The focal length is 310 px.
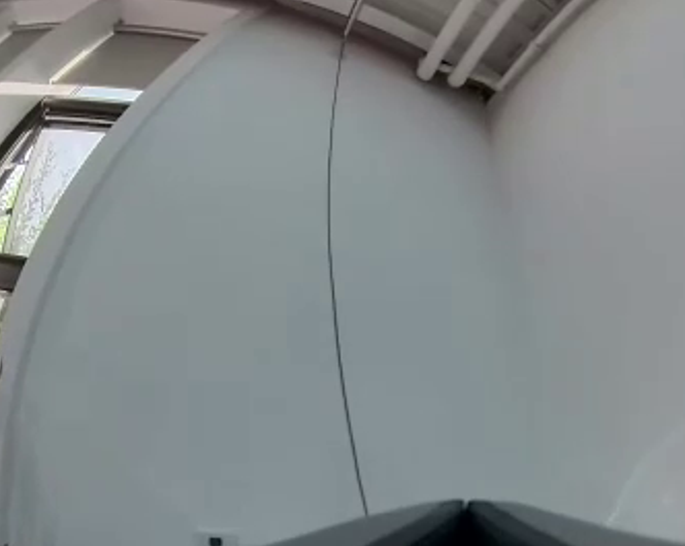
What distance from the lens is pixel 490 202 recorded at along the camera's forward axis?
4.251ft

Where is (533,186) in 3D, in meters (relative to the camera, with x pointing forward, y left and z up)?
(1.167, -0.770, 0.409)

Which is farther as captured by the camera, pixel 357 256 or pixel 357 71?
pixel 357 71

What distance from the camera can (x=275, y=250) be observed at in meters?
0.89

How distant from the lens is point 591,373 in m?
0.66

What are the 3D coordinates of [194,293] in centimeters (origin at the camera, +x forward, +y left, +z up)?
(78.7, 36.0, -3.9)

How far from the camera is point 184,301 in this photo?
77.1cm

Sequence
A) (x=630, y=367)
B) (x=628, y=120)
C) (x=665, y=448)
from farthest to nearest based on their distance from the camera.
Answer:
1. (x=628, y=120)
2. (x=630, y=367)
3. (x=665, y=448)

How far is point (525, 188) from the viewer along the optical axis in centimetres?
122.0

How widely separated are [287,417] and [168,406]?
0.865ft

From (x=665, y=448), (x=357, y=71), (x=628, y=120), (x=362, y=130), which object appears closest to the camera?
(x=665, y=448)

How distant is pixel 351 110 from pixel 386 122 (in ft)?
0.52

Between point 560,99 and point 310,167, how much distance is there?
1157mm

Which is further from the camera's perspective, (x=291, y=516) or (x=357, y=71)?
(x=357, y=71)

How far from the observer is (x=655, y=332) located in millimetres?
515

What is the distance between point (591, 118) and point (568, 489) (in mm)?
1382

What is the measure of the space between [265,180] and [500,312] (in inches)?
34.75

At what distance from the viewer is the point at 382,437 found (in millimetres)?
683

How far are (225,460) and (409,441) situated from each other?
1.404ft

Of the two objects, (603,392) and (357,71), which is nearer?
(603,392)

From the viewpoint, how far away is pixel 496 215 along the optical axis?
1.27 m

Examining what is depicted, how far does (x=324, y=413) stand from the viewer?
0.69 m

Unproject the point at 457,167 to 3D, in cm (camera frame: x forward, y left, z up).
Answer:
(135.3, -48.4, 49.4)
